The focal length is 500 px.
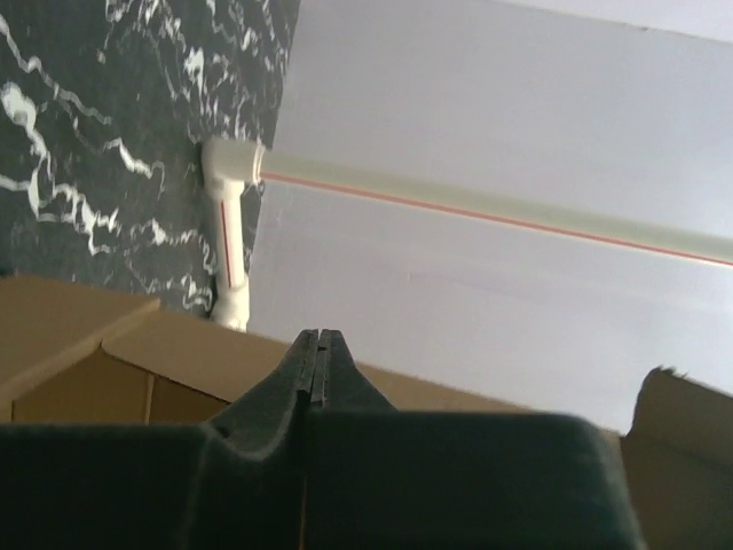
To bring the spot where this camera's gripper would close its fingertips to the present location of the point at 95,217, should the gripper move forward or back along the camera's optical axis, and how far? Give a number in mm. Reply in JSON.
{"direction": "forward", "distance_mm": 105}

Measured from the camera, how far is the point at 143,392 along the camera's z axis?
0.490 feet

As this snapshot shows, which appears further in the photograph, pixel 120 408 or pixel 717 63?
pixel 717 63

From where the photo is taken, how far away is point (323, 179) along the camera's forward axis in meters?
0.398

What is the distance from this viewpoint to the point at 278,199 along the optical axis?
2.334 ft

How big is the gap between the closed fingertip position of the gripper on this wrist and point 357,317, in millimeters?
569

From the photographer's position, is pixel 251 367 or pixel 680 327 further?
pixel 680 327

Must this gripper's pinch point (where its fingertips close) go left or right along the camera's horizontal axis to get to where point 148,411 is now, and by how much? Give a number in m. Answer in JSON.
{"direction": "left", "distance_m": 0.054}

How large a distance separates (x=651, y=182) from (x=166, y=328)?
75.6 cm

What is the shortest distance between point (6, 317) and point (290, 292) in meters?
0.559

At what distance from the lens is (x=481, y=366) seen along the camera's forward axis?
72.6cm

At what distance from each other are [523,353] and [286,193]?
41.5 cm

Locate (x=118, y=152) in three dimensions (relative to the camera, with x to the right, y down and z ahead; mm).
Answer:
(-136, -67, 266)

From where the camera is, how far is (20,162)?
0.619 feet

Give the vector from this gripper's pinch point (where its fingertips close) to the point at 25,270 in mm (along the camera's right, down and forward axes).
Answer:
(-130, -21, 54)

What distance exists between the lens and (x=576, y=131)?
28.98 inches

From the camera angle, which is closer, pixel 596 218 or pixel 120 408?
pixel 120 408

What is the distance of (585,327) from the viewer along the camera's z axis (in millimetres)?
738

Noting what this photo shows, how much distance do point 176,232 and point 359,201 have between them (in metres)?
0.376

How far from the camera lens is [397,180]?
404mm

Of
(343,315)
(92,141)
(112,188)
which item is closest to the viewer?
(92,141)

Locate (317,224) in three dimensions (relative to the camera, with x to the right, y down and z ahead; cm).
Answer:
(-7.1, -7.3, 71.6)

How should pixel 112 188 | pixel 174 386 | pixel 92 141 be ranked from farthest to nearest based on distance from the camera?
pixel 112 188
pixel 92 141
pixel 174 386

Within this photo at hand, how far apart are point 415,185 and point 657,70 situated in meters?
0.560

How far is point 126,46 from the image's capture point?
10.00 inches

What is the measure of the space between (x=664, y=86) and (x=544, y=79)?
17.6 cm

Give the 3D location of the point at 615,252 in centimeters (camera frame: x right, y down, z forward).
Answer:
(36.6, -3.3, 74.5)
